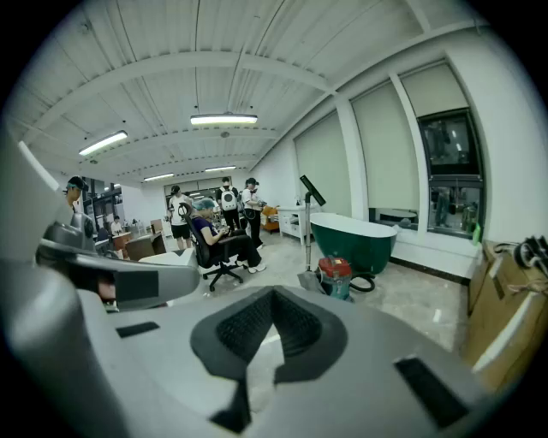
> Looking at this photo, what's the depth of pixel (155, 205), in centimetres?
404.0 centimetres
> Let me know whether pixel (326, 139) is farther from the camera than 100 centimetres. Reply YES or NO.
YES
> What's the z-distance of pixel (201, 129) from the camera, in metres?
2.323 metres
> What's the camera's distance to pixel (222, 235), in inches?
63.7 inches
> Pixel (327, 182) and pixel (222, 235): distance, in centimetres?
216.5 centimetres
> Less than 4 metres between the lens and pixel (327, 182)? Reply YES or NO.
YES
